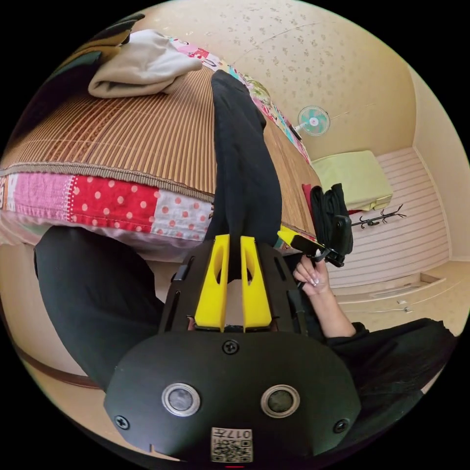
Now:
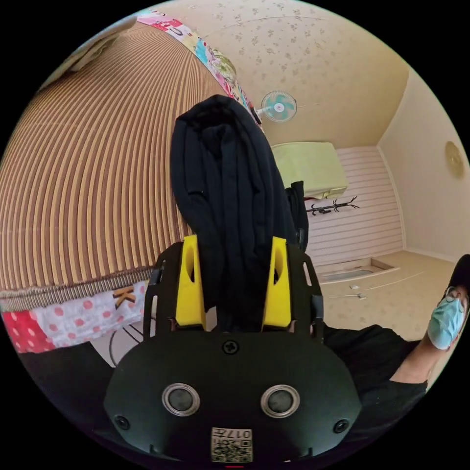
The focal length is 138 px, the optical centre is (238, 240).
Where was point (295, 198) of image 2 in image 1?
[336, 200]
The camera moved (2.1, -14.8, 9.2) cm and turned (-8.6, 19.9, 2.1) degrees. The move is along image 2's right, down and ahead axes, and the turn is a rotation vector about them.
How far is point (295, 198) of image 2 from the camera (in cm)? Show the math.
Same point in image 1: (336, 200)
Lens distortion: too large to triangulate
Depth by eye ≈ 69.0 cm
